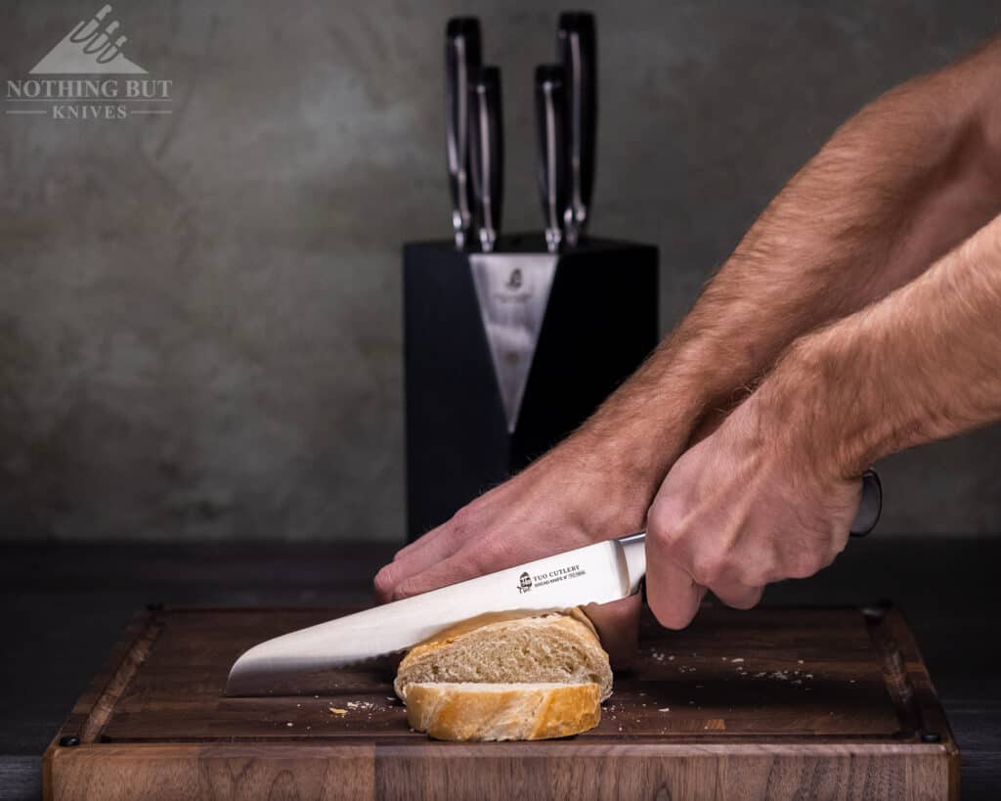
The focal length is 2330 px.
What's the camera depth reading for the knife block @ <500, 364>? Measure in feet. Digits only.
4.9
In terms of distance from the camera, does the bread knife @ <471, 600> exceed the point at <374, 505>? True or false?
False
If I drew a straight line from the point at <563, 74> to the bread knife @ <471, 600>, how long would it be? Measure in feet. Digits only.
1.5
What distance separates the slice of bread @ <509, 654> from the camera? Measure in feet. Digits only.
4.0
The point at <458, 635> or the point at <563, 74>: which one is farther away from the camera?
point at <563, 74>
